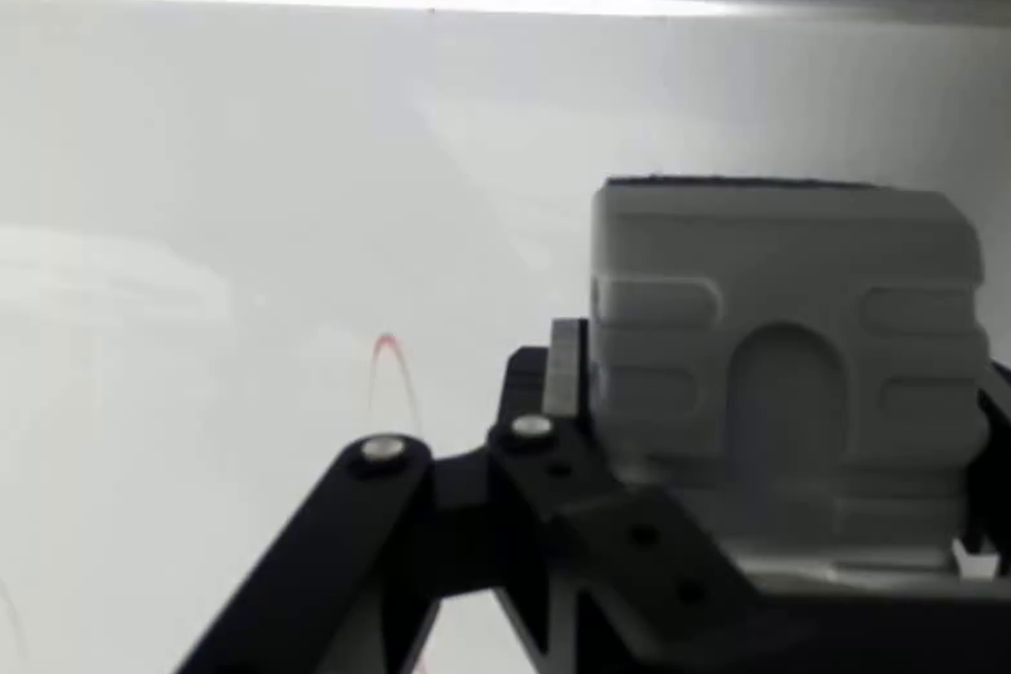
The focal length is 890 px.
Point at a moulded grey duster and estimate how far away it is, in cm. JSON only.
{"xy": [785, 291], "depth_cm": 13.8}
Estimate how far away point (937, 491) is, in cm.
13.8
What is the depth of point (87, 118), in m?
0.275
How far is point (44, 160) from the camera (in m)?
0.283
